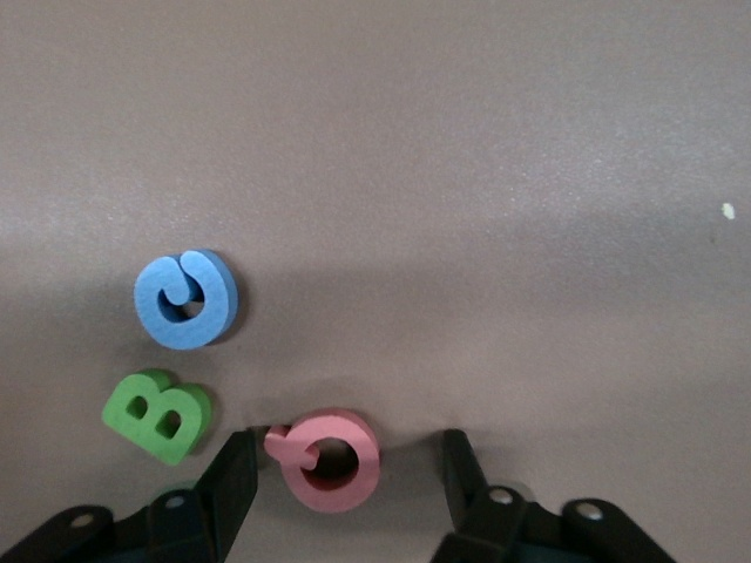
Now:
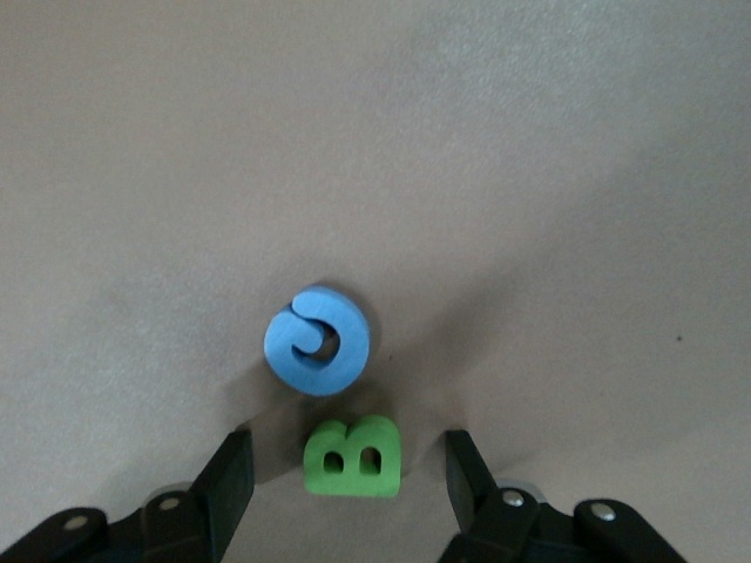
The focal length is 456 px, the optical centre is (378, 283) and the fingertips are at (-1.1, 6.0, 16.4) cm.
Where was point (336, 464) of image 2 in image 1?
[139, 410]
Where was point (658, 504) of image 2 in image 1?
out of view
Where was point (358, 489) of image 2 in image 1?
[145, 442]
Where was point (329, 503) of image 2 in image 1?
[113, 440]
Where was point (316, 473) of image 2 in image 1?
[117, 407]
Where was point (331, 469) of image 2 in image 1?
[132, 412]
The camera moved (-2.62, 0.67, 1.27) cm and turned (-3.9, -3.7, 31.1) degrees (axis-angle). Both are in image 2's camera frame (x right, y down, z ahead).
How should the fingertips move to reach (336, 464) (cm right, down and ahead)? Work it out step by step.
Match in image 1: (139, 410)
Lens distortion: small
With the camera's turn undone = (139, 410) rotated by (3.9, 3.7, -31.1) degrees = (265, 468)
Parallax in x = 265 - 336 = -71 px
Pixels from centre = 265 - 378 = -113 px
Depth = (focal length * move right - pixels from centre * move ahead) / parallax = (456 * (-2.62) - (-113) * 1.27) / (-71) = (-1194.72 - (-143.51)) / (-71) = -1051.21 / (-71) = 14.8 cm
Right of the camera = (x - centre x) * depth / focal length = (336 - 378) * 14.8 / 456 = -1.4 cm
Down from the camera = (y - centre y) * depth / focal length = (464 - 283) * 14.8 / 456 = 5.9 cm
From the fingertips = (right, down, depth) - fingertips = (-1.4, 5.9, 14.8) - (-1.1, 6.0, 16.4) = (-0.3, -0.1, -1.6) cm
Between the fingers? yes
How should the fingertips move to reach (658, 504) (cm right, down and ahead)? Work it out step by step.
Match in image 1: out of view, so can't triangulate
Depth ≈ 15.0 cm
Right of the camera ≈ 9.4 cm
Down from the camera ≈ 7.4 cm
From the fingertips = (right, down, depth) - fingertips = (9.4, 7.4, 15.0) - (-1.1, 6.0, 16.4) = (10.5, 1.4, -1.4) cm
Between the fingers? no
